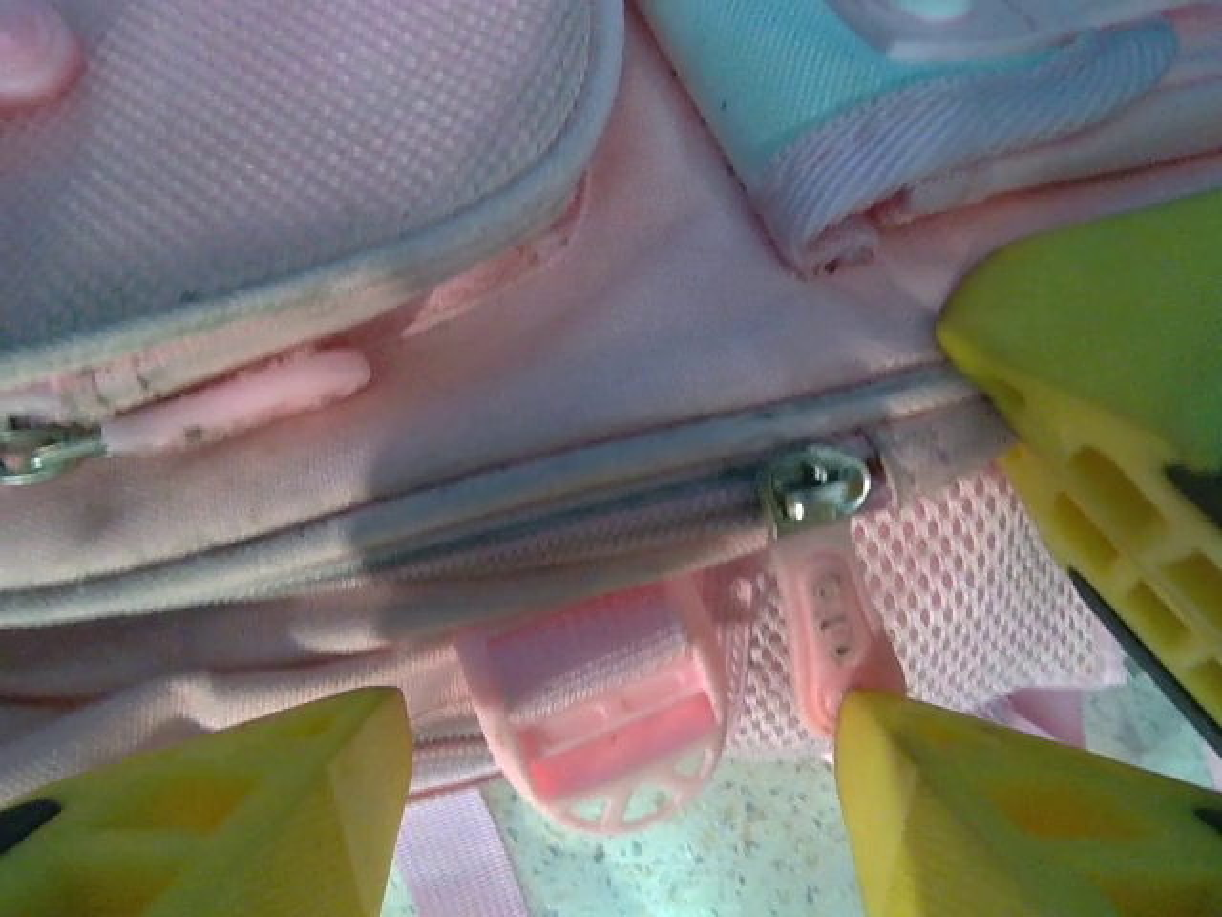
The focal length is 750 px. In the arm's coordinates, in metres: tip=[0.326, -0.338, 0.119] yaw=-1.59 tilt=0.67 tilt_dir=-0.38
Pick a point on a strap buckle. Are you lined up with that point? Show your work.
Strap buckle: pixel (592, 711)
Going straight down, the gripper lands at: (609, 720)
Gap right in the image ~ -0.002 m
Gap up in the image ~ 0.001 m
Image right, in the arm's axes = (cos(yaw), sin(yaw)) = (cos(-1.59), sin(-1.59)) = (-0.019, -1.000)
Image up, in the arm's axes = (-sin(yaw), cos(yaw)) = (1.000, -0.019)
Move = gap right * image right + gap up * image up = -0.002 * (-0.019, -1.000) + 0.001 * (1.000, -0.019) = (0.001, 0.002) m
Target = tip + move = (0.326, -0.338) + (0.001, 0.002) = (0.327, -0.336) m
Length of the move = sqrt(0.001**2 + 0.002**2) = 0.002 m
Lined up (within 0.02 m)? 0.002 < 0.02, so yes
